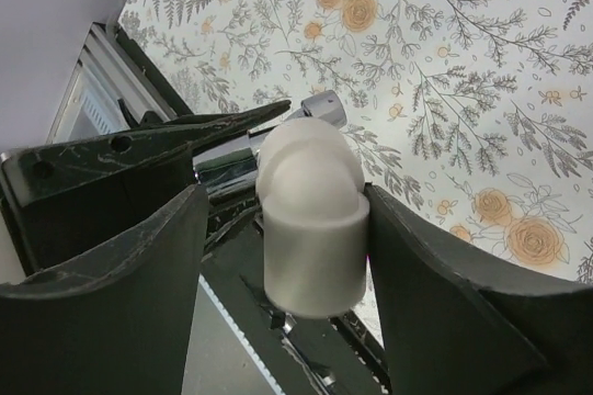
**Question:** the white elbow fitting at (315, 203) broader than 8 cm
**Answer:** no

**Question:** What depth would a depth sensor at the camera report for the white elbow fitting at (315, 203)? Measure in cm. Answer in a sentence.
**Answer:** From the lens, the white elbow fitting at (315, 203) is about 13.1 cm away.

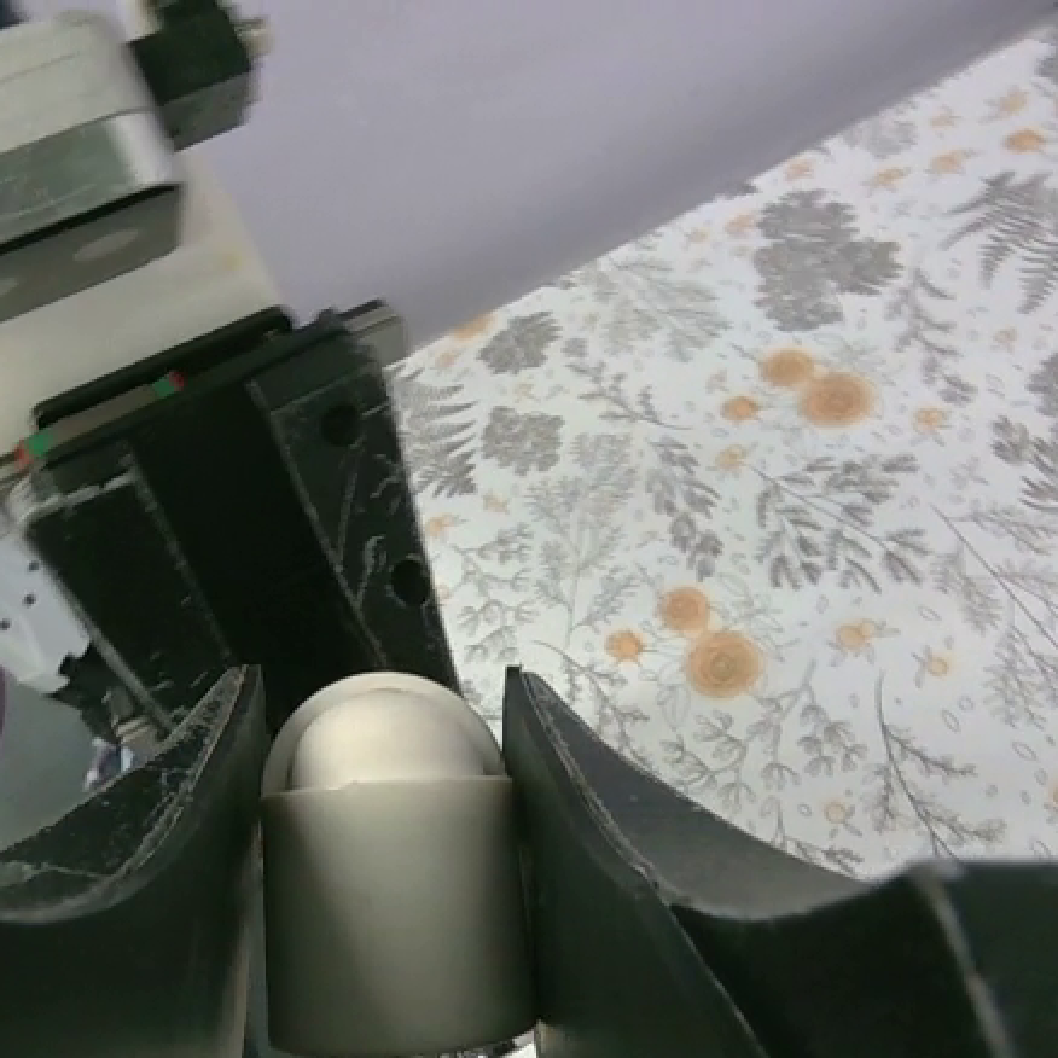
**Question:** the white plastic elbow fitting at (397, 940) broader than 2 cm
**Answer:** yes

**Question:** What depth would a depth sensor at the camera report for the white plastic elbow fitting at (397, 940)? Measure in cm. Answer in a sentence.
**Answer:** From the lens, the white plastic elbow fitting at (397, 940) is about 10.7 cm away.

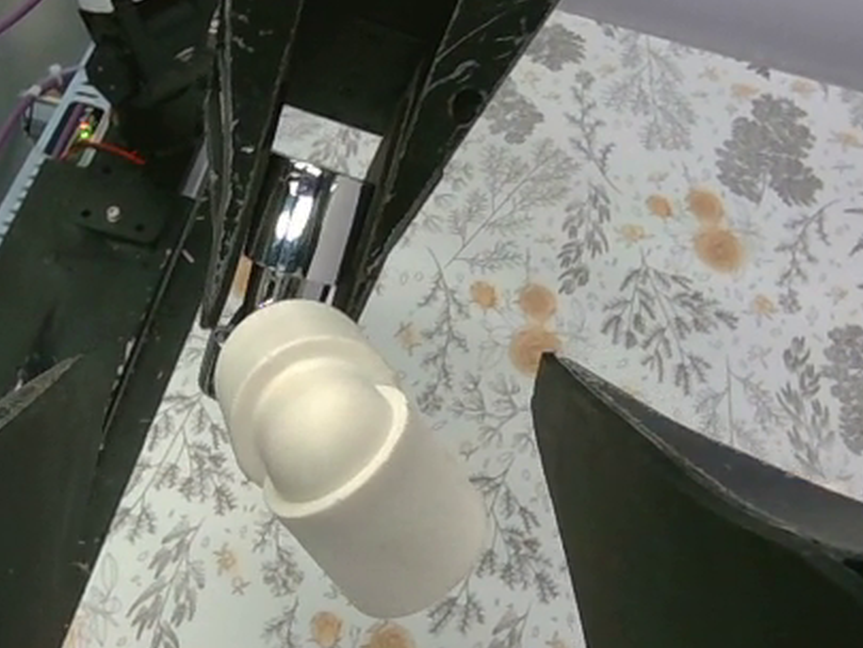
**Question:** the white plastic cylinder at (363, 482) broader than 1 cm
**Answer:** yes

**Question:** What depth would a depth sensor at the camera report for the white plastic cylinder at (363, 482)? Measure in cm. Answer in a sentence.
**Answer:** From the lens, the white plastic cylinder at (363, 482) is about 14.4 cm away.

